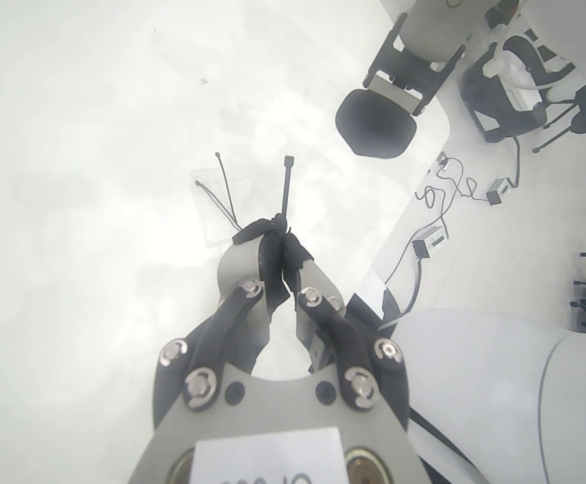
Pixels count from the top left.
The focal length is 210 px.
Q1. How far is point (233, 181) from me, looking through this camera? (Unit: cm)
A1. Looks like 31.6 centimeters.

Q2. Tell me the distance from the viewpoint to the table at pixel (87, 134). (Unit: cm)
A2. About 24.5 centimeters from the camera.

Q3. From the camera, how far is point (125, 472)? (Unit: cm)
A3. Approximately 23.8 centimeters.

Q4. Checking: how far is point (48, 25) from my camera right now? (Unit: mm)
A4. It's 237 millimeters away.

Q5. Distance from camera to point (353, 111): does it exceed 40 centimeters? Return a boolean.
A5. false

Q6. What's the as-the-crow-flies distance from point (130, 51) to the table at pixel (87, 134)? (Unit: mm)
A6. It comes to 127 millimeters.

